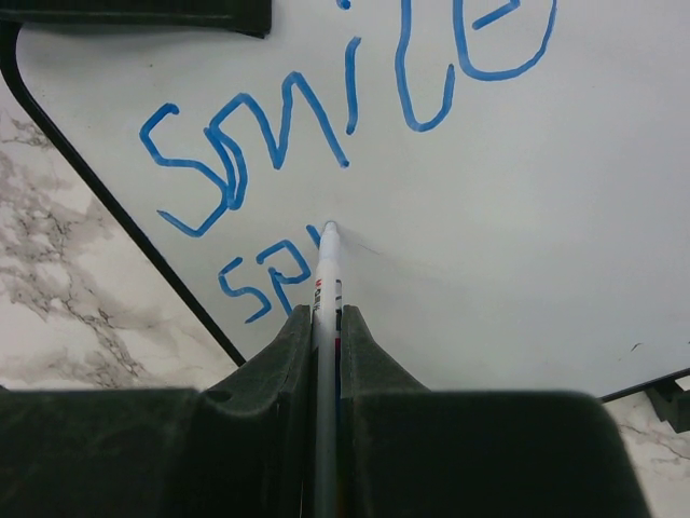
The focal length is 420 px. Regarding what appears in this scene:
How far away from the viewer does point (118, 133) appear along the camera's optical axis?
160mm

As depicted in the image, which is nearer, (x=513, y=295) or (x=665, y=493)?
(x=513, y=295)

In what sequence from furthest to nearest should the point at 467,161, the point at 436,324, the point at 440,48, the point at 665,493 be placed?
1. the point at 665,493
2. the point at 436,324
3. the point at 467,161
4. the point at 440,48

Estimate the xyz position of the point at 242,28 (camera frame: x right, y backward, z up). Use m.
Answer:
(-0.036, -0.142, 0.079)

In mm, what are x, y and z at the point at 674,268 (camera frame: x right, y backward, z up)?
(163, -209, -3)

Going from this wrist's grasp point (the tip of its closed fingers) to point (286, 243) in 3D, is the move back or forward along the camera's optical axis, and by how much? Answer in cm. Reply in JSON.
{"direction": "forward", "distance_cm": 4.1}

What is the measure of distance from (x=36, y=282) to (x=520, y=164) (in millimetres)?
424

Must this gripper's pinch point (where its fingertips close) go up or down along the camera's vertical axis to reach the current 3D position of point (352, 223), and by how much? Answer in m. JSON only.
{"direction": "up", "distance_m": 0.036}

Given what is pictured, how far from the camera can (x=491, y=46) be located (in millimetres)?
154

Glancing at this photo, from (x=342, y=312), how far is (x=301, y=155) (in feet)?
0.234

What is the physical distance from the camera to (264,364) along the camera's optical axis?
9.2 cm

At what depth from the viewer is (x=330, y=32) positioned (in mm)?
149

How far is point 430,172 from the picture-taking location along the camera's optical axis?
0.580ft

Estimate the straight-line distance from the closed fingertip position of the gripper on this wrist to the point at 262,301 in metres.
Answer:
0.067

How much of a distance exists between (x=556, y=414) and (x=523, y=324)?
0.204 m

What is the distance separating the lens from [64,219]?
39.1 cm

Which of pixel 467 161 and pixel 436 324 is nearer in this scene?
pixel 467 161

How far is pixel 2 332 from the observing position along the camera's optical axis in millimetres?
389

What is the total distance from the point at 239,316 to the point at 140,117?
9.9 centimetres

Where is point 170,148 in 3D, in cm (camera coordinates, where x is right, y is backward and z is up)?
(-6.9, -16.5, 4.4)

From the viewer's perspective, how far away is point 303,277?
0.200 metres

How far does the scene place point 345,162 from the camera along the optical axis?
173 mm

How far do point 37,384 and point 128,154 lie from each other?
32.1 cm

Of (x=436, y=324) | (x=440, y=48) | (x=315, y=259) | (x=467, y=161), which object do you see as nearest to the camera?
(x=440, y=48)

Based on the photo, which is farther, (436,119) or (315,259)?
(315,259)

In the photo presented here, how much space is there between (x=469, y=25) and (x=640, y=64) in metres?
0.069

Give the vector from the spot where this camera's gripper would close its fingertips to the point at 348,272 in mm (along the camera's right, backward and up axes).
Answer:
(6, -51, 15)
